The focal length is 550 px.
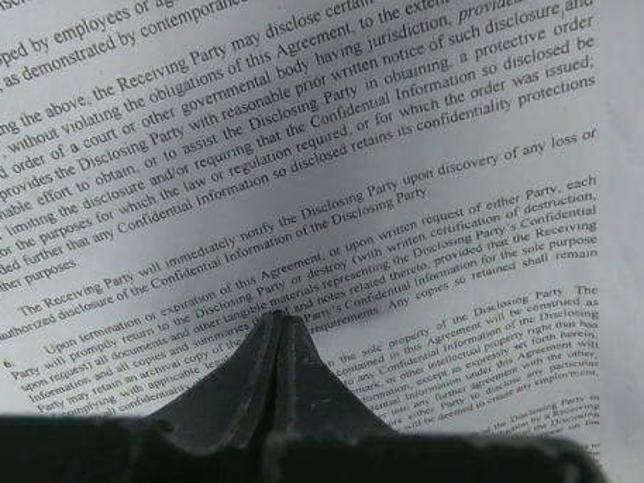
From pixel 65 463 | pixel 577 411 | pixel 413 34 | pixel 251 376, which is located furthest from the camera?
pixel 577 411

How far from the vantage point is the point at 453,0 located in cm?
11.8

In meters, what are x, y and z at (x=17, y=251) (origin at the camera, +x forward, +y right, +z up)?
(0.129, -0.073, -0.002)

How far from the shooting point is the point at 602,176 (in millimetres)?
142

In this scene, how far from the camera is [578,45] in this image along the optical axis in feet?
0.411

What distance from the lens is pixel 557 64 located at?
0.416ft

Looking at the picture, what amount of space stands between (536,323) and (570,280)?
0.016 metres

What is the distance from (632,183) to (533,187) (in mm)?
27

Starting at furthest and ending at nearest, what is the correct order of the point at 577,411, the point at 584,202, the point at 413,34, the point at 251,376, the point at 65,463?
1. the point at 577,411
2. the point at 584,202
3. the point at 413,34
4. the point at 251,376
5. the point at 65,463

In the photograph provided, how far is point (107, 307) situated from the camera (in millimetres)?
140

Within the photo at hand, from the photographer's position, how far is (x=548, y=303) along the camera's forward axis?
0.160 m

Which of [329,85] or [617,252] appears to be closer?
[329,85]

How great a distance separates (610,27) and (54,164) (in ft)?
0.417

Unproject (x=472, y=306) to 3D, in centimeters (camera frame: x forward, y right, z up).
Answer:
(15.8, 4.3, -1.8)

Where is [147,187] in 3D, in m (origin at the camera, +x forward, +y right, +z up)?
(0.127, -0.041, 0.012)

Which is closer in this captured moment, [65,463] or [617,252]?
[65,463]

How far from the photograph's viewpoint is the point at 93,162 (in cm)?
12.3

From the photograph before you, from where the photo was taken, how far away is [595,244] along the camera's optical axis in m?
0.152

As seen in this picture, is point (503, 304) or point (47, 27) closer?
point (47, 27)

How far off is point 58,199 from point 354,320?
0.082 metres

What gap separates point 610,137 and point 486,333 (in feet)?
0.205

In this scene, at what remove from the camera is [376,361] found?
0.161 m

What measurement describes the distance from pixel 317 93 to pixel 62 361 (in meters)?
0.097
